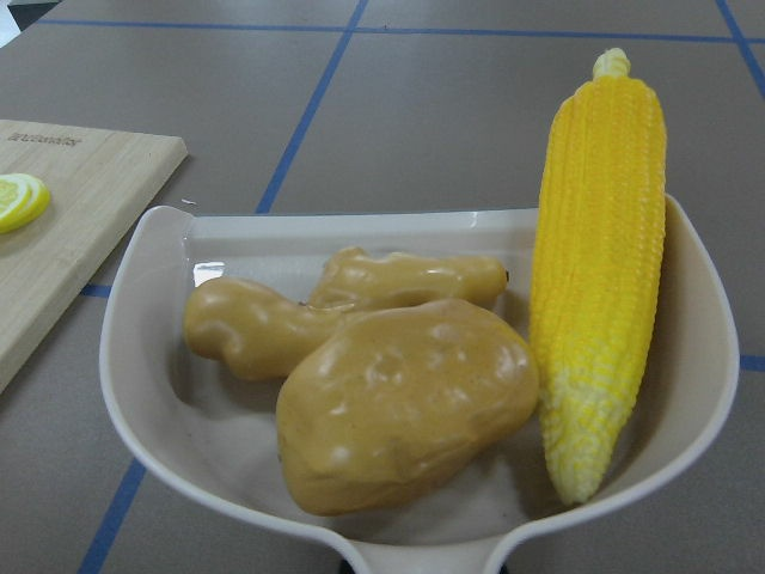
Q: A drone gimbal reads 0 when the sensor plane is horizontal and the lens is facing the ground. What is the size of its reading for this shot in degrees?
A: 42 degrees
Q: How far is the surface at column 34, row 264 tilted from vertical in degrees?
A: 89 degrees
